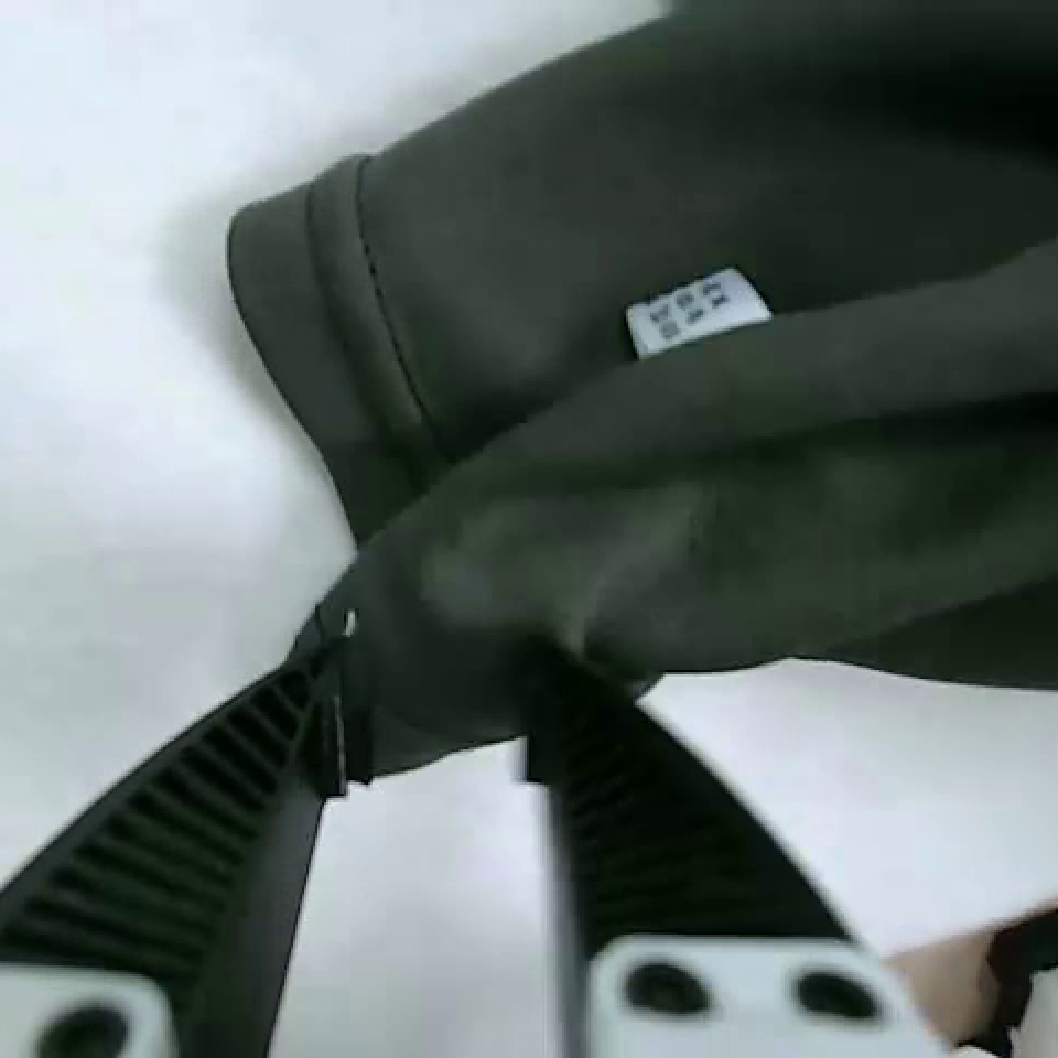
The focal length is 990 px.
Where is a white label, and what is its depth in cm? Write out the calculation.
Pixel: (721, 303)
Opposite edges: (632, 330), (756, 291)
Span in pixels = sqrt((756 - 632)**2 + (330 - 291)**2) = 130 px
Physical span ~ 1.7 cm
Depth = focal length * physical span / span in pixels = 990 * 1.7 / 130 = 12.9 cm
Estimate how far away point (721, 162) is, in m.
0.127
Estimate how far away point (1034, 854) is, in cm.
17.6
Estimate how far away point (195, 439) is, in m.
0.151
